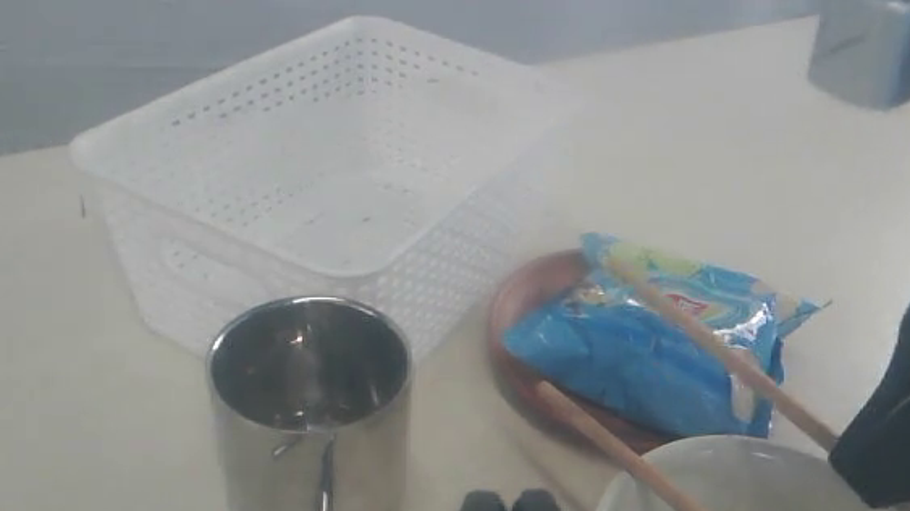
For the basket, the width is 9.6 inches.
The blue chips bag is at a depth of 13.3 inches.
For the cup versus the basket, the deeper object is the basket.
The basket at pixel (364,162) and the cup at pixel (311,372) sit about 9.6 inches from each other.
